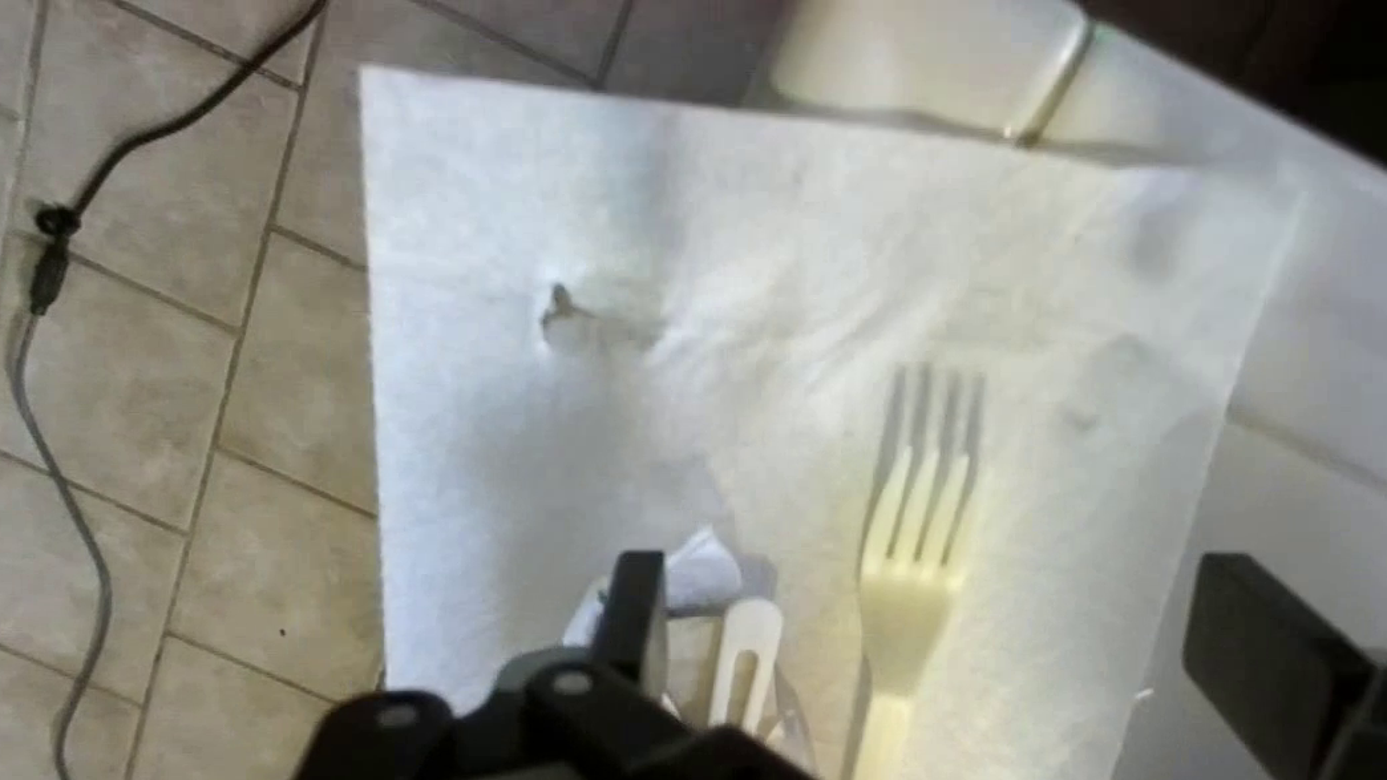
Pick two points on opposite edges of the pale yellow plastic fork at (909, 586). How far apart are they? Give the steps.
True size ≈ 2.3 cm
Edges: (858, 579), (958, 593)
Apparent size = √((958 - 858)² + (593 - 579)²) = 101 px
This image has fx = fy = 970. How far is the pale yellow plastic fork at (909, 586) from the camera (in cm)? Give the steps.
Depth = focal length × true size / apparent size = 970 × 2.3 / 101 = 22.1 cm
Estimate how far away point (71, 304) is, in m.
1.253
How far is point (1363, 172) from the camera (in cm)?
19.0
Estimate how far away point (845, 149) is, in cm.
19.0
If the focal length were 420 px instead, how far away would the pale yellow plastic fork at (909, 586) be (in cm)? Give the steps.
Depth = focal length × true size / apparent size = 420 × 2.3 / 101 = 9.6 cm
